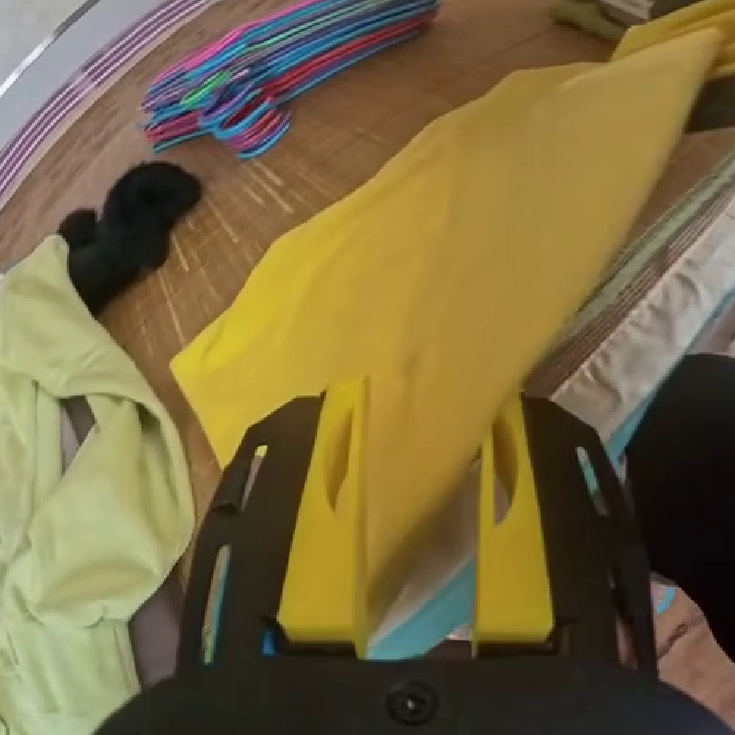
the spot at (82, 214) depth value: 502 millimeters
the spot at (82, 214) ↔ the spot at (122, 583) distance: 519 millimeters
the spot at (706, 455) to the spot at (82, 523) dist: 364 millimeters
